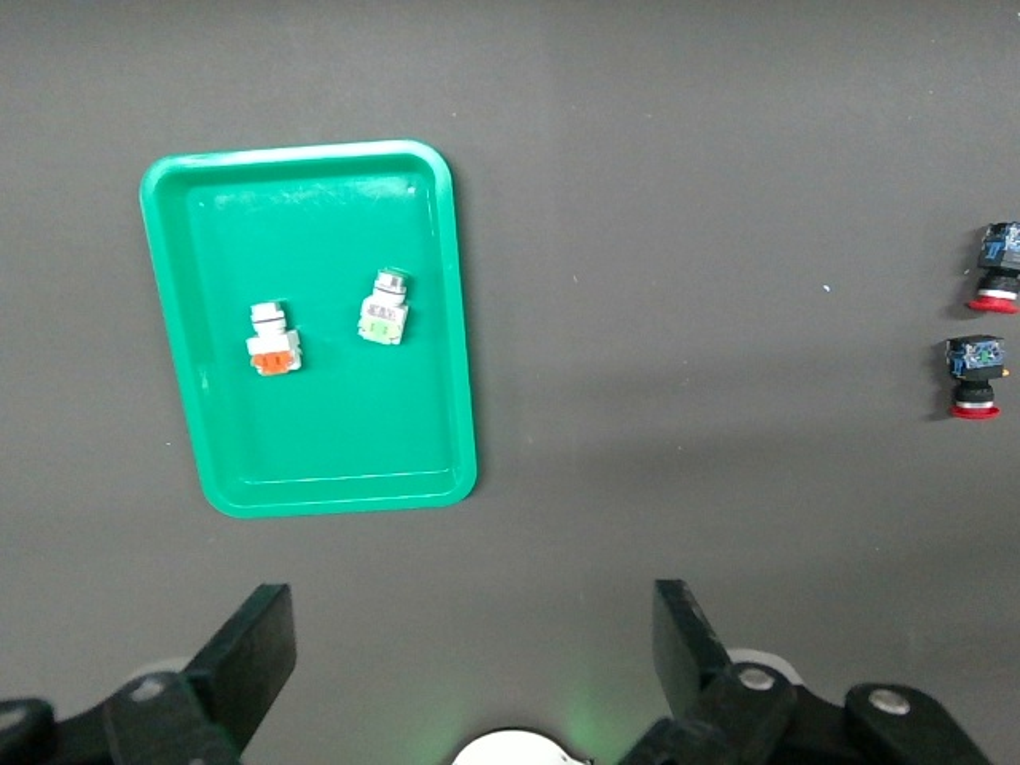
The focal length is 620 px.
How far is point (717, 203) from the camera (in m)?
0.547
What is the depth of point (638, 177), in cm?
54.0
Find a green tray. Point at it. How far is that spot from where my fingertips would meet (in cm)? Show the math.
Where the fingertips would meet: at (476, 622), depth ≈ 16.4 cm
Green tray: at (367, 429), depth ≈ 59.8 cm
Forward = object depth - fingertip depth = 59.8 - 16.4 = 43.4 cm
Right of the fingertips ≈ -13.2 cm
Down from the fingertips ≈ -2.3 cm
Distance = sqrt(forward^2 + right^2 + down^2) = sqrt(43.4^2 + (-13.2)^2 + (-2.3)^2) = 45.4 cm
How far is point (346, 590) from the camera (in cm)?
64.6
